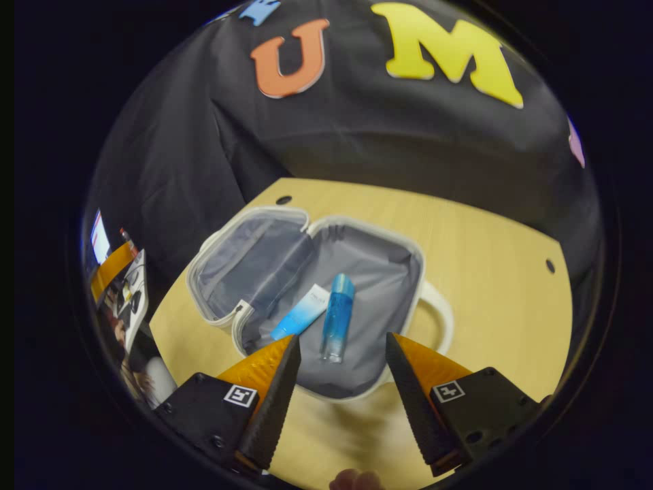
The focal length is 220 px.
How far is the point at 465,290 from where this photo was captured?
0.312 m

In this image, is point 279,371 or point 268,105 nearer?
point 279,371

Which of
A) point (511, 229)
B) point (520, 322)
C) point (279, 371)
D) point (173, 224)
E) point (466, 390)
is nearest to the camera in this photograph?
point (466, 390)

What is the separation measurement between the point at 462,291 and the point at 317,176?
0.533 m

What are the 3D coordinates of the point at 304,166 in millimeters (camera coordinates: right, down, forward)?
(-66, -268, 631)

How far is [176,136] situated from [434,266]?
824mm

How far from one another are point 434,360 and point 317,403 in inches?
9.20

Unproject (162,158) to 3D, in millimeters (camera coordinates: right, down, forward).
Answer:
(-570, -357, 559)

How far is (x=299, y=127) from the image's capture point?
532mm

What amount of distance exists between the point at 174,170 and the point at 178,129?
0.170 m

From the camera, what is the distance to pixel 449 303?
0.301 meters

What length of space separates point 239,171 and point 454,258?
0.649m

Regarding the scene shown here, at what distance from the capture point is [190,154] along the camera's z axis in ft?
1.862

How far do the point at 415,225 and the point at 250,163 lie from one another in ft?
1.685

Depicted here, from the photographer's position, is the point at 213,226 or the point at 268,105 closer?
the point at 268,105

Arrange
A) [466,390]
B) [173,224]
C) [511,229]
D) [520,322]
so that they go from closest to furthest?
[466,390]
[520,322]
[511,229]
[173,224]

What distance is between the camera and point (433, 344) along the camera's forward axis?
0.260 metres

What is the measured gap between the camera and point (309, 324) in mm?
300

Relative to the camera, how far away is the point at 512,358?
199 millimetres

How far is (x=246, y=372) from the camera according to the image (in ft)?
0.301

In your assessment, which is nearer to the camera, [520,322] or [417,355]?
[417,355]

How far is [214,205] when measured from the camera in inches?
28.42

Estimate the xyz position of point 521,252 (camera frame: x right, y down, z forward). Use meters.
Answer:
(0.409, 0.005, 0.337)
